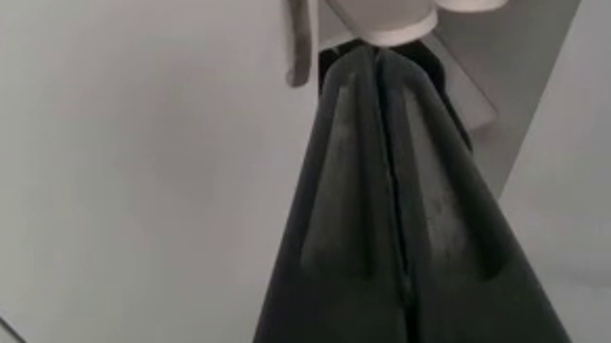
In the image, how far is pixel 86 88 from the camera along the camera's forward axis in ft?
1.059

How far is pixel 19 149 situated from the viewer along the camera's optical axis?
334 millimetres

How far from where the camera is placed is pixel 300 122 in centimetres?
42.4

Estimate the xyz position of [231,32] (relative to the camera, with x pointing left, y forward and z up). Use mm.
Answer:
(36, 335, 68)

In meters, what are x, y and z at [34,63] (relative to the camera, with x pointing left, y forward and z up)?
(0.117, 0.297, 0.047)

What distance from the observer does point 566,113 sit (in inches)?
22.22

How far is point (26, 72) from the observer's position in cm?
29.9

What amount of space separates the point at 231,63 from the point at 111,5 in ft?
0.261

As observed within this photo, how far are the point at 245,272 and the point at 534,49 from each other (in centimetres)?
29.3

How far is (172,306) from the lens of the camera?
1.770 feet

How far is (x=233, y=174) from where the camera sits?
43.7 centimetres

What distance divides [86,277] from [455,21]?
1.354 feet

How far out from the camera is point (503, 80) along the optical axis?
61.2 cm

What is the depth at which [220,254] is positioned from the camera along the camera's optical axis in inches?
20.15

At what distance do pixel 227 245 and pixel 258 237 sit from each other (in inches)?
0.98

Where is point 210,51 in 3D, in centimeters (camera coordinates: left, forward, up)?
(4.7, 34.0, 6.0)
